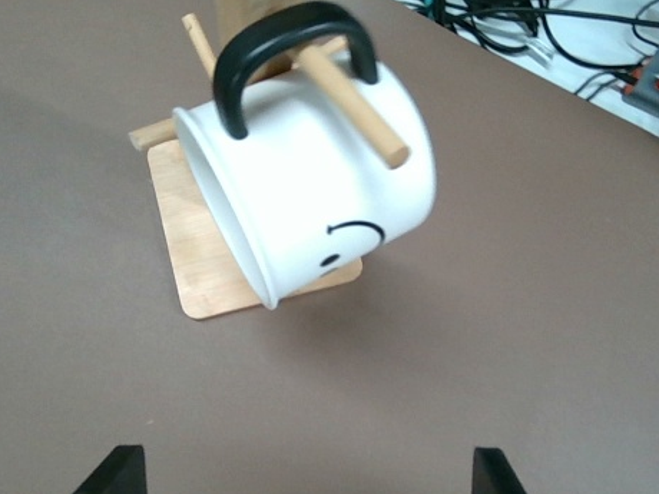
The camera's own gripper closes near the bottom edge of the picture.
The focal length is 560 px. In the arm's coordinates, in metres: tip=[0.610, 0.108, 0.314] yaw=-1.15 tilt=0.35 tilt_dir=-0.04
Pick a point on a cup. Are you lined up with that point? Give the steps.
Cup: pixel (302, 198)
Spot straight below the gripper: (275, 425)
Offset right in the image ≈ 0.001 m
Offset up in the image ≈ 0.097 m
Image right, in the arm's axes = (cos(yaw), sin(yaw)) = (cos(-1.15), sin(-1.15)) = (0.408, -0.913)
Image up, in the arm's axes = (-sin(yaw), cos(yaw)) = (0.913, 0.408)
Move = offset right × image right + offset up × image up = 0.001 × (0.408, -0.913) + 0.097 × (0.913, 0.408) = (0.089, 0.039) m
Target = tip + move = (0.610, 0.108) + (0.089, 0.039) = (0.699, 0.147) m
Length of the move = √(0.089² + 0.039²) = 0.097 m
Lined up (within 0.02 m)? 0.097 ≥ 0.02, so no
